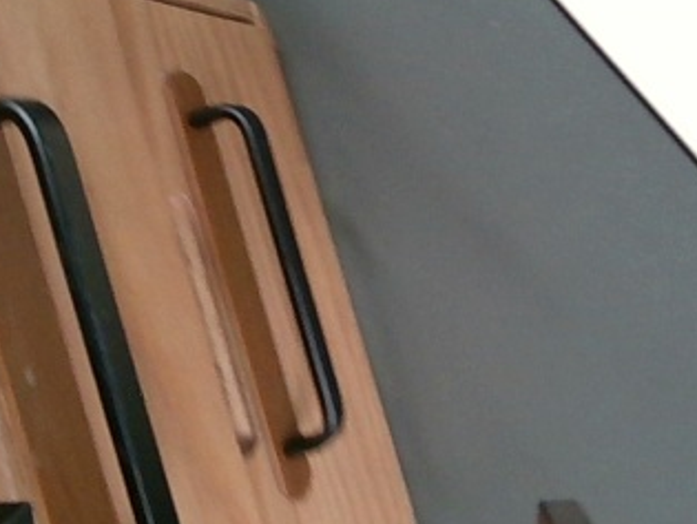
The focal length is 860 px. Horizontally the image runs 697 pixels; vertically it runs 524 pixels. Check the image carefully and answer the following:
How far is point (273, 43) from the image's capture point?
1.690ft

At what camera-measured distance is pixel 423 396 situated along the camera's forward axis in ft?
1.706

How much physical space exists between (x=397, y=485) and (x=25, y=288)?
30.8 centimetres

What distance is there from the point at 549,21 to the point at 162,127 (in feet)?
0.723

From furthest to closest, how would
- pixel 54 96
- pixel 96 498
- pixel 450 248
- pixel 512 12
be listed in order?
pixel 450 248 > pixel 512 12 > pixel 54 96 > pixel 96 498

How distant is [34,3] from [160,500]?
187 mm

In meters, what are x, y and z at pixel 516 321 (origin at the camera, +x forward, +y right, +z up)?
(0.492, 0.096, -0.034)

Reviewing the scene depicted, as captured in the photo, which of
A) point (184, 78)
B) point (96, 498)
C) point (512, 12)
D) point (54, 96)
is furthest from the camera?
point (512, 12)

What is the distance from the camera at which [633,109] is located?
0.451 meters

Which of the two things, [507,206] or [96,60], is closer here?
[96,60]

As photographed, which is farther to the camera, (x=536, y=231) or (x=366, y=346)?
(x=366, y=346)

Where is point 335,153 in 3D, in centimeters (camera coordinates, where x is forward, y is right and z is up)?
(51.5, -0.8, 6.6)

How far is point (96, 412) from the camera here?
0.288 metres

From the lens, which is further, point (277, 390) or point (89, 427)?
point (277, 390)

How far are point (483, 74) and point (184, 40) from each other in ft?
0.549

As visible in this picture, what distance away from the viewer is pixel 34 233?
11.02 inches

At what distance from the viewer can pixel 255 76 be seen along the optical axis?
1.571ft

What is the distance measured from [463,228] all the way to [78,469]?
0.281 metres

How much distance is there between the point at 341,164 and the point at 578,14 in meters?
0.160

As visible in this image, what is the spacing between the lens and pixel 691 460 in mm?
469

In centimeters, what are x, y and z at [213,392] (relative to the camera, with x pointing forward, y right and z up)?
(36.0, -5.7, -5.5)

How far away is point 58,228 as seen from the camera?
0.257m

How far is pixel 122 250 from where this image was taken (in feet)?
1.069
